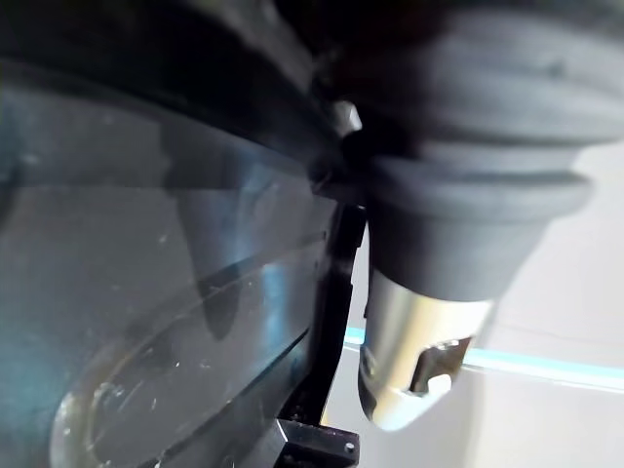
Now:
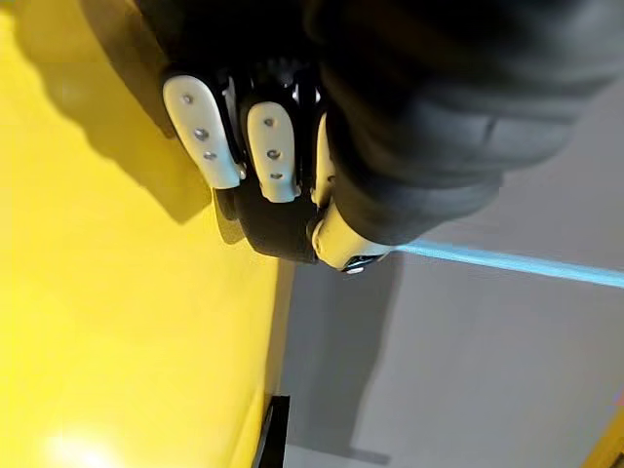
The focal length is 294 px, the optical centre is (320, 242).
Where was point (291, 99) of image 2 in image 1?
moved
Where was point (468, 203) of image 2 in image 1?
moved
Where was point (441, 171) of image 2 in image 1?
on the gripper
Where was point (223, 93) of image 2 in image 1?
moved
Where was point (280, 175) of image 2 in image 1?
moved
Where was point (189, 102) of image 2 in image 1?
moved
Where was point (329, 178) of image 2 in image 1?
moved
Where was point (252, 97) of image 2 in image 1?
moved
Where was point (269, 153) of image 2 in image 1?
moved
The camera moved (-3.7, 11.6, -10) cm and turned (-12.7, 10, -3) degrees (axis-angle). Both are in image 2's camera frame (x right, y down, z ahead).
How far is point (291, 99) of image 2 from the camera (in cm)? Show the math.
Match in image 1: it moved, so can't triangulate
Estimated depth: about 9.0 cm
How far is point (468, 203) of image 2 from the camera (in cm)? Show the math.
Match in image 1: it moved, so can't triangulate
Estimated depth: about 7.2 cm
